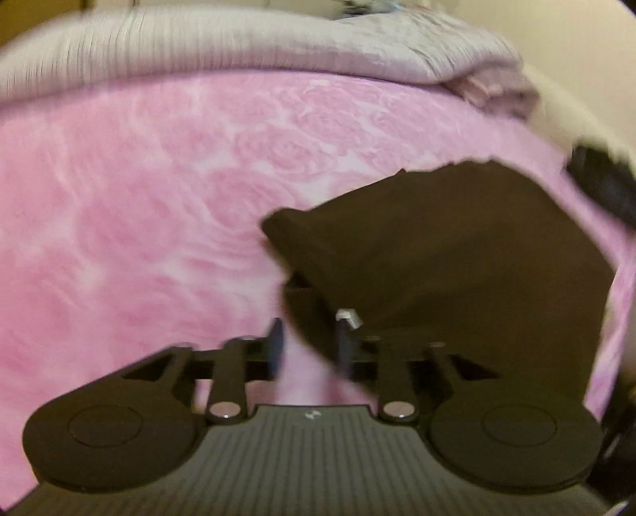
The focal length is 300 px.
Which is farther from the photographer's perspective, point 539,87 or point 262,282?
point 539,87

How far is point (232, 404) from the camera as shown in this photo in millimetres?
63

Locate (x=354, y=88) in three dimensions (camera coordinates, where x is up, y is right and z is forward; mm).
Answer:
(386, 92, 605)

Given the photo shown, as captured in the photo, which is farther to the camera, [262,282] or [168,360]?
[262,282]

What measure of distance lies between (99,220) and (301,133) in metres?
0.289

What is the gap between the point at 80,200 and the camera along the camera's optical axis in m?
0.233

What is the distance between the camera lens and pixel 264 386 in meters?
0.164

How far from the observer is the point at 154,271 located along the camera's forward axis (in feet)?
0.662

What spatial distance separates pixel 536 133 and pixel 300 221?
1342 mm

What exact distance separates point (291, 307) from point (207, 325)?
58 millimetres

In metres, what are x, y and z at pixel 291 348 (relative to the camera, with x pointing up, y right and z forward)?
(-0.058, -0.014, 0.180)

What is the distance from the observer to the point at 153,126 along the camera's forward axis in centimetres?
35.0

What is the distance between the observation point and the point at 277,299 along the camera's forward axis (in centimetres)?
20.7

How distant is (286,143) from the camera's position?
0.368 m

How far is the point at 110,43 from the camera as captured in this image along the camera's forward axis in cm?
37.5

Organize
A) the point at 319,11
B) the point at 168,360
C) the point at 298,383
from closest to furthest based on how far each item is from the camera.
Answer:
the point at 168,360 < the point at 298,383 < the point at 319,11

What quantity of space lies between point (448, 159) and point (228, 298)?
1.420 ft
